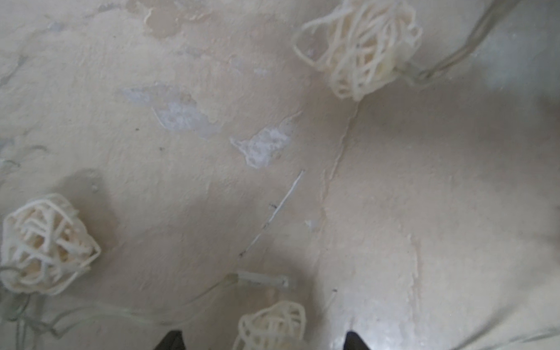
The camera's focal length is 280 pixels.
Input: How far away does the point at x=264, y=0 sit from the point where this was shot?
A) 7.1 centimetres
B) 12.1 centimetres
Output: B
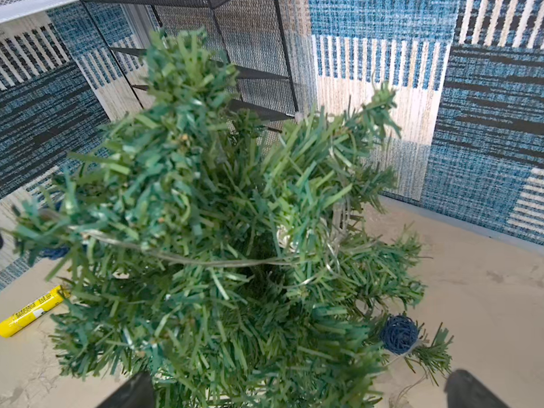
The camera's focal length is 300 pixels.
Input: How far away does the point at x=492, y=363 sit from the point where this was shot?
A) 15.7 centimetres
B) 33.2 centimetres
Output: B
